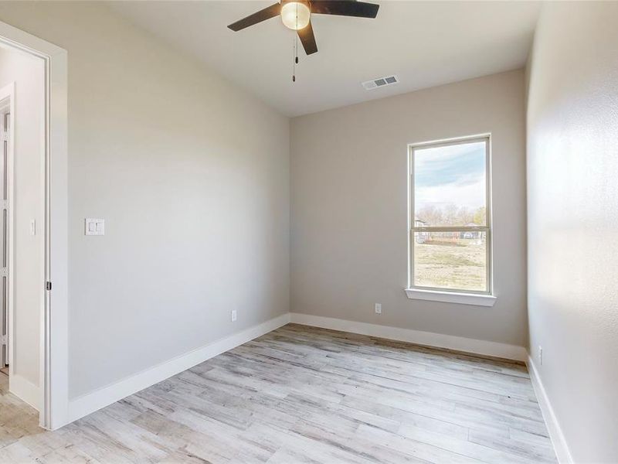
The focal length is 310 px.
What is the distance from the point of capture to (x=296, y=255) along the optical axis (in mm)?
4683

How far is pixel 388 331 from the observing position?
3.97 meters

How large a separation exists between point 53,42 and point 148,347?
2380 mm

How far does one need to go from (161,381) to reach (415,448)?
2.11 meters

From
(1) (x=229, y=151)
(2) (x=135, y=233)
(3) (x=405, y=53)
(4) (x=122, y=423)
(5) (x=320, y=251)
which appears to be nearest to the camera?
(4) (x=122, y=423)

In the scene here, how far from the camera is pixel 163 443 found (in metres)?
1.92

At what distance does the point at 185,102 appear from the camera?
9.86 ft

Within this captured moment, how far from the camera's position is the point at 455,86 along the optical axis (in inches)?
143

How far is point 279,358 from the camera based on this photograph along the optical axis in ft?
10.8

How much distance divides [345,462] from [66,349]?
77.3 inches

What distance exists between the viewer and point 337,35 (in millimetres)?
2715

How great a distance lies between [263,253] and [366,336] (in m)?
1.71

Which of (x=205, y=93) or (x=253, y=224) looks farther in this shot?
(x=253, y=224)

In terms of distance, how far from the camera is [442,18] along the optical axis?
253 cm

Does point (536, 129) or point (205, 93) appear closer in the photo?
point (536, 129)

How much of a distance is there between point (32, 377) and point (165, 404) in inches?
40.5

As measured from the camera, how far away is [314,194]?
14.9 feet

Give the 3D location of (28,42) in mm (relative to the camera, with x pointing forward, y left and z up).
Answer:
(1904, 1772, 1191)

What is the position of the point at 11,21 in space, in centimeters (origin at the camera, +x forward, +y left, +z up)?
(185, 183, 129)

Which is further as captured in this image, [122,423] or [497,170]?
[497,170]

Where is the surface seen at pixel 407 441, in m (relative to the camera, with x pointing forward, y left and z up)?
(2.01, -0.62, -1.32)

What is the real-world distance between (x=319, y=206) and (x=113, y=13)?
3014mm

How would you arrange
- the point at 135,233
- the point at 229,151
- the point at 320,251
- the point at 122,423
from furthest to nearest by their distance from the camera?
the point at 320,251
the point at 229,151
the point at 135,233
the point at 122,423
